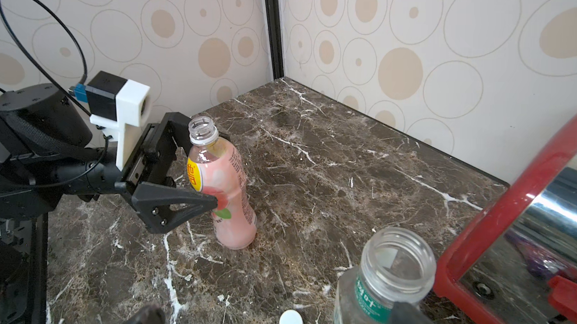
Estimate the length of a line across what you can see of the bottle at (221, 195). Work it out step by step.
Real size ~ 19.2 cm
Opposite edges: (200, 116), (236, 249)
Size in the image = sqrt((236 - 200)**2 + (249 - 116)**2) = 138 px
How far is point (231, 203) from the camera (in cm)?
31.1
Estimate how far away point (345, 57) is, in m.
0.63
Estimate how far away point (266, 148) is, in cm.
56.1
